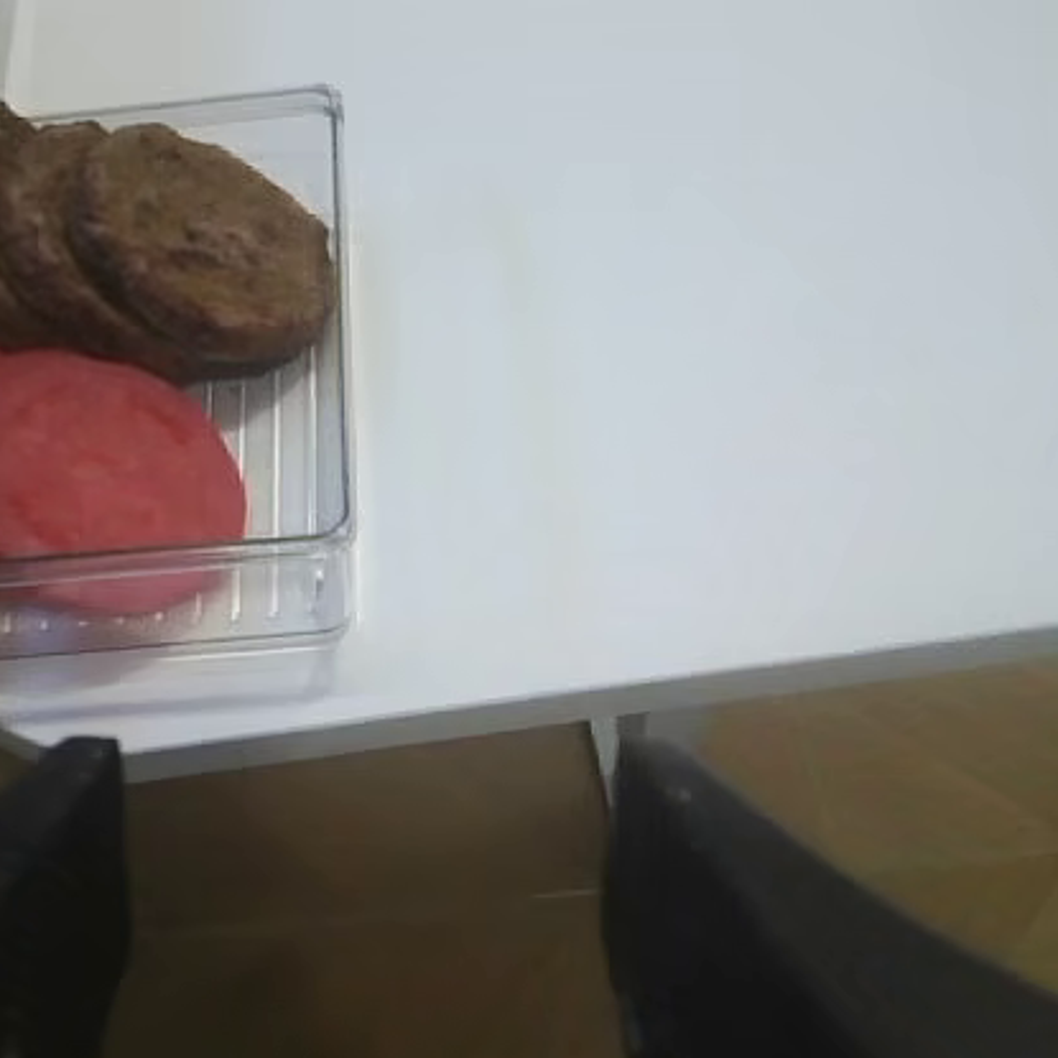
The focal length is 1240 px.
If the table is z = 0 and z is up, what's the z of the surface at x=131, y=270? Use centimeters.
approximately 5.4 centimetres
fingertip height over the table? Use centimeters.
approximately 18.3 centimetres
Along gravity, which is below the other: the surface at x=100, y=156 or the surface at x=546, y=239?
the surface at x=546, y=239
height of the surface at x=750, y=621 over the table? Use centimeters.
approximately 0.0 centimetres
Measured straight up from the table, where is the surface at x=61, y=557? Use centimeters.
approximately 4.5 centimetres
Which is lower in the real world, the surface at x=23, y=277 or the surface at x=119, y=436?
the surface at x=119, y=436
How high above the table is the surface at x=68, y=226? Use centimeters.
approximately 6.0 centimetres
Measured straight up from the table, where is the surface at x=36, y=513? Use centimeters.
approximately 4.3 centimetres
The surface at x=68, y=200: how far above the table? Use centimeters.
approximately 6.1 centimetres
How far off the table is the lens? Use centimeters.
approximately 29.8 centimetres
